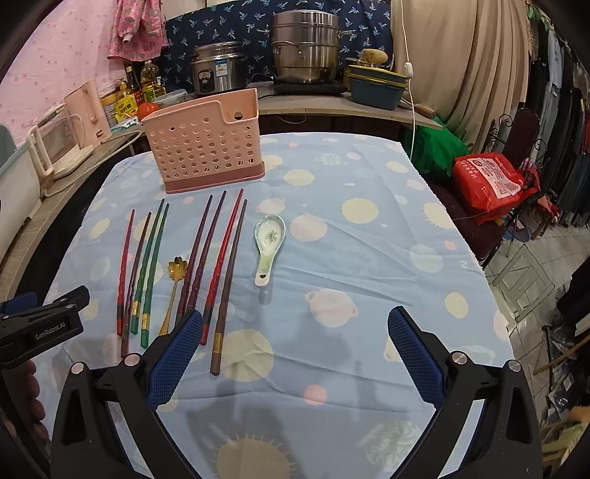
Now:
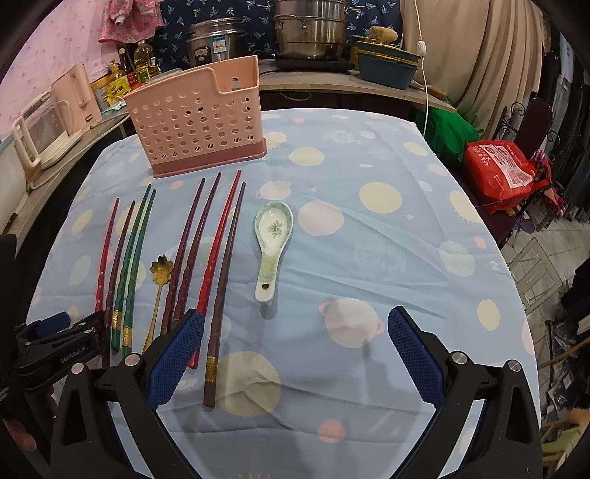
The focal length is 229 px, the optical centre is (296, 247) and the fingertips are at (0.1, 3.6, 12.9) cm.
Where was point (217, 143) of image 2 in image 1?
[222, 165]
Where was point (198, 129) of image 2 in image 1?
[206, 153]
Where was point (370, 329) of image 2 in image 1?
[347, 313]
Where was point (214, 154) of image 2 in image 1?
[220, 175]
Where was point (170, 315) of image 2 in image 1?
[184, 304]
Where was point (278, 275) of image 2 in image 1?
[273, 271]
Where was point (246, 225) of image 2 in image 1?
[248, 233]
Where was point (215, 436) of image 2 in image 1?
[218, 400]
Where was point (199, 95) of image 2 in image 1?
[208, 124]
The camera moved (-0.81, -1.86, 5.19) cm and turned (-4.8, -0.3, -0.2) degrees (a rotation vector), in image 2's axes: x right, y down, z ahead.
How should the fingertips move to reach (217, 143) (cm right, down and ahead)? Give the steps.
In image 1: (222, 165)
Lens distortion: too large to triangulate
Depth ≈ 27.7 cm
Right of the camera ≈ -10.8 cm
Down from the camera ≈ -14.3 cm
From the fingertips = (right, down, depth) − fingertips = (-10.8, -14.3, 27.7) − (0.1, 3.6, 12.9) = (-10.9, -17.9, 14.8) cm
Between the fingers? no
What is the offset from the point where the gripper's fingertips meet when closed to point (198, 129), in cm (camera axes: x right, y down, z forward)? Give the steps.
In image 1: (206, 153)
Lens distortion: too large to triangulate
Depth ≈ 25.3 cm
Right of the camera ≈ -13.0 cm
Down from the camera ≈ -15.6 cm
From the fingertips = (right, down, depth) − fingertips = (-13.0, -15.6, 25.3) − (0.1, 3.6, 12.9) = (-13.1, -19.2, 12.4) cm
Between the fingers? no
